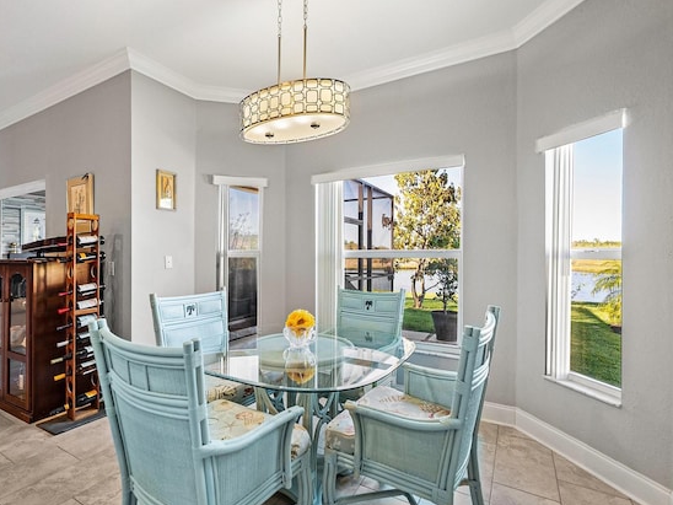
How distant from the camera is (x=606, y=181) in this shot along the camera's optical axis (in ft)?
7.53

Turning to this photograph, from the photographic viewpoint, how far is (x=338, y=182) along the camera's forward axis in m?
3.57

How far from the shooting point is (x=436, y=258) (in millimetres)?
3202

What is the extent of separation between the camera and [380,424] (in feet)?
4.87

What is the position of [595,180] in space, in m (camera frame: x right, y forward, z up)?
(1.60, 2.36, 0.45)

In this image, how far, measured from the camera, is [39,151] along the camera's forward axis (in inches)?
146

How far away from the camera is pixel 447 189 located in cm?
317

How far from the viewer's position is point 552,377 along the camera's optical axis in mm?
2522

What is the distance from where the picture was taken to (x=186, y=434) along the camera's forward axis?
3.66ft

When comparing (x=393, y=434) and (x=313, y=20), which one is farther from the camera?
(x=313, y=20)

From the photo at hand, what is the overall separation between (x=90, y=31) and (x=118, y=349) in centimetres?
263

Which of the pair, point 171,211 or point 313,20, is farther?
point 171,211

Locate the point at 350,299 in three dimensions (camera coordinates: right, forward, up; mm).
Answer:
(102, 2820, -358)

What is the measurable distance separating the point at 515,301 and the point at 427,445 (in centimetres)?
172

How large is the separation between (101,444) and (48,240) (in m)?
1.57

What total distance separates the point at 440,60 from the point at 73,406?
393cm

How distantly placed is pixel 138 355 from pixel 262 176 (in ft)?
9.37

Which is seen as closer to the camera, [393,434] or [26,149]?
[393,434]

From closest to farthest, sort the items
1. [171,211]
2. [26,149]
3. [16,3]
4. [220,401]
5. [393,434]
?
[393,434], [220,401], [16,3], [171,211], [26,149]

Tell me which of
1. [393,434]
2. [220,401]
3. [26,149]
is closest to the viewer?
[393,434]

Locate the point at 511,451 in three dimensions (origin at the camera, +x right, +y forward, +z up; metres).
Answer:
(1.13, 2.43, -1.29)

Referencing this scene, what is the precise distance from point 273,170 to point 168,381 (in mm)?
2951

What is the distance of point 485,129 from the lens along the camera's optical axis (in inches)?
113
